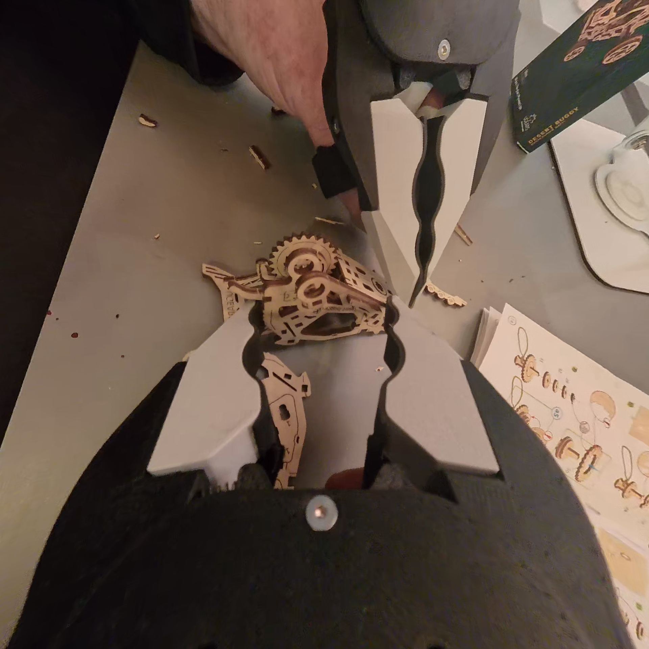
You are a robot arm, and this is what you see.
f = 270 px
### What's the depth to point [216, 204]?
172 mm

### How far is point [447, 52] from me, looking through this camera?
108 mm

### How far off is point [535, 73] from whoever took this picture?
271 mm

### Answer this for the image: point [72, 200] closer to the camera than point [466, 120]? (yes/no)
no

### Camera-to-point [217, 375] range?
84 mm

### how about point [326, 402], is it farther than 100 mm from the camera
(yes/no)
yes

